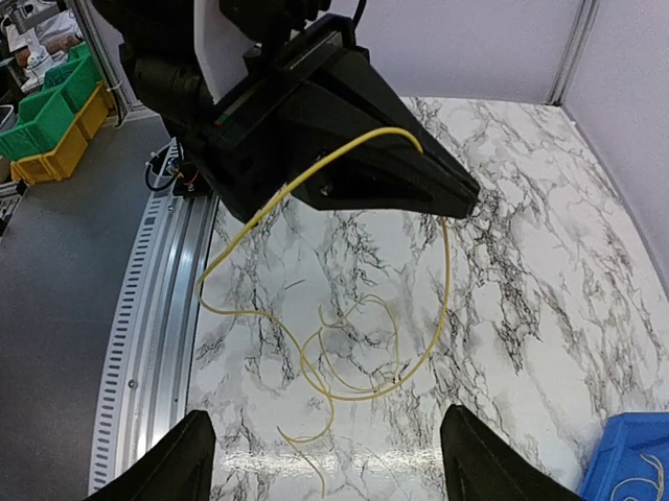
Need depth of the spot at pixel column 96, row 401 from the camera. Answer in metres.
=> About 0.365 m from the camera.
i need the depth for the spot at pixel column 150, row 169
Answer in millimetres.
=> I'd say 584 mm.
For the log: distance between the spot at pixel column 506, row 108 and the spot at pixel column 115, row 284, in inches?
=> My estimate is 31.0 in.
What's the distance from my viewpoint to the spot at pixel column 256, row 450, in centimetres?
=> Around 33.5 cm.
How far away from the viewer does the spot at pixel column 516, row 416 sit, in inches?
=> The depth is 13.2 in.
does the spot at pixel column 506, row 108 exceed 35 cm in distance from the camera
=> Yes.
